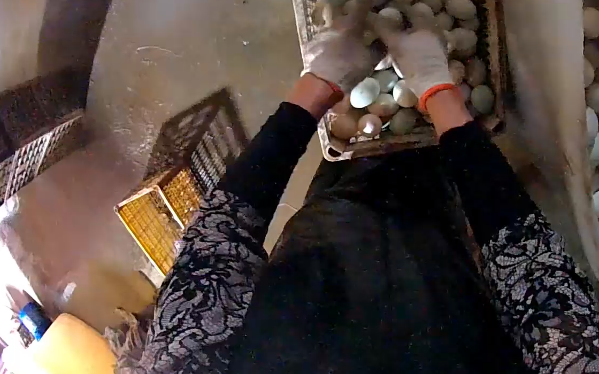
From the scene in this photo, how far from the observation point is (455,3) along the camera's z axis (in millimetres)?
412

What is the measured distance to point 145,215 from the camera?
1.369 meters

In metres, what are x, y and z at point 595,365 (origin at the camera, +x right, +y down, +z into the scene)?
(0.189, 0.124, 0.125)

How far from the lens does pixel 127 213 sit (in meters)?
1.315

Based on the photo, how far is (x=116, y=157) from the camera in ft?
4.689

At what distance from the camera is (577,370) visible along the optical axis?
0.430 feet

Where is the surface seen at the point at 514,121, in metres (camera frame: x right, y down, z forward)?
(0.333, -0.108, 0.430)

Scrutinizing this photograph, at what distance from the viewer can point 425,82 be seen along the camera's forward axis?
1.130 ft

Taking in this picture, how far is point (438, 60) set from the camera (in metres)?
0.345

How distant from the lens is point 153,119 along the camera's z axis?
129.6cm

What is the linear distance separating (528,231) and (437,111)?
17.2 centimetres

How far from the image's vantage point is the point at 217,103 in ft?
4.011

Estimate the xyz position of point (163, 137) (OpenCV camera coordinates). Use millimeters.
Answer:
(-606, -214, 1341)
